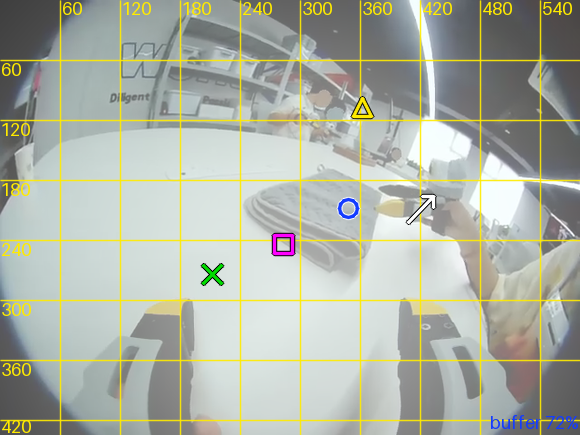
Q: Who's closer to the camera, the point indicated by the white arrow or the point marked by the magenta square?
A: The point marked by the magenta square
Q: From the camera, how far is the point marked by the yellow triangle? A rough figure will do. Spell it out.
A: Four thousand one hundred four millimetres
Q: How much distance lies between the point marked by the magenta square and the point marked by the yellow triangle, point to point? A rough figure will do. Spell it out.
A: Five thousand one hundred seven millimetres
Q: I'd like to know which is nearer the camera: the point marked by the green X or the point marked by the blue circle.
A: The point marked by the green X
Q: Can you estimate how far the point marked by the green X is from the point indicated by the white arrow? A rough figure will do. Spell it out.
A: Three hundred sixty-one millimetres
